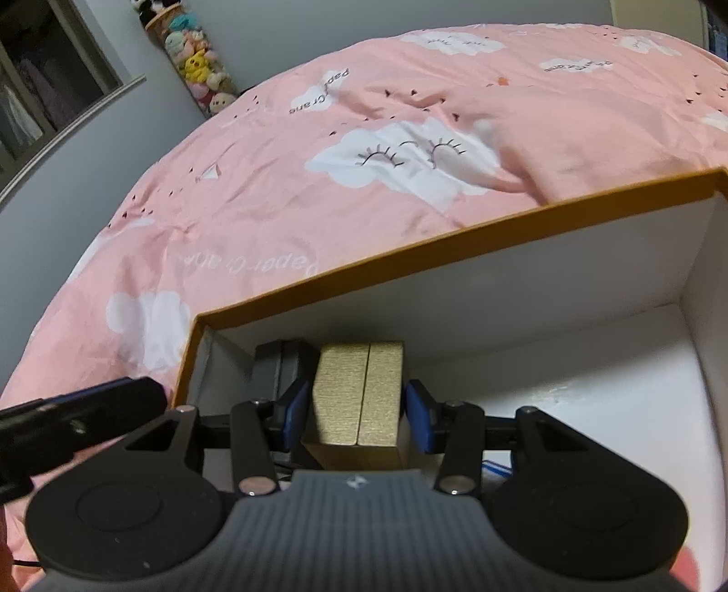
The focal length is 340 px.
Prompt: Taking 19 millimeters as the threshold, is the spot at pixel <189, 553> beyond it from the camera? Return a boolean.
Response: true

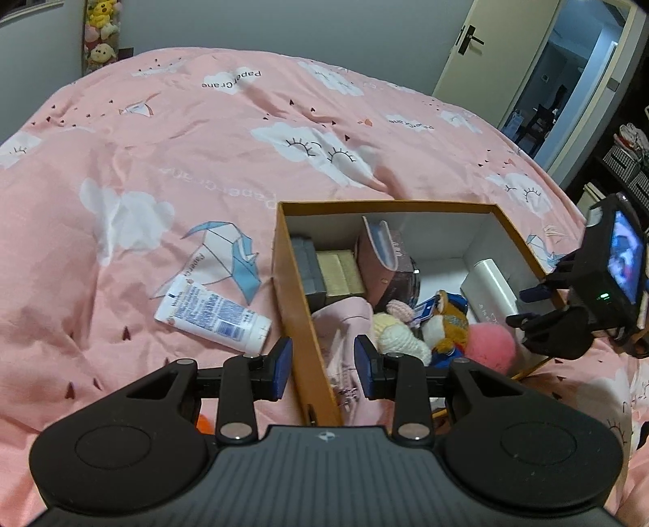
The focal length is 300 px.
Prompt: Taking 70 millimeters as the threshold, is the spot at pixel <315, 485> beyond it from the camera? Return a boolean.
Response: false

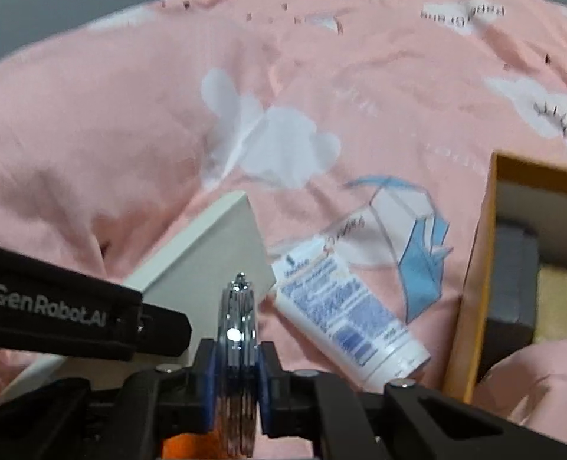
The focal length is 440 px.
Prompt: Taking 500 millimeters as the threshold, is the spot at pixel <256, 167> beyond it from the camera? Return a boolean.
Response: false

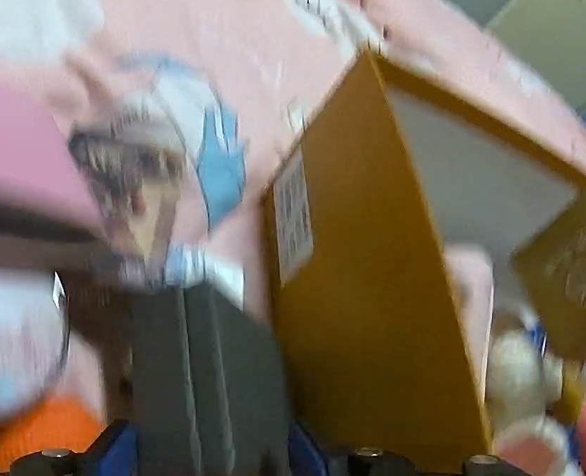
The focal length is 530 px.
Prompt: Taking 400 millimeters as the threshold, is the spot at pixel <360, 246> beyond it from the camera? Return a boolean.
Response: false

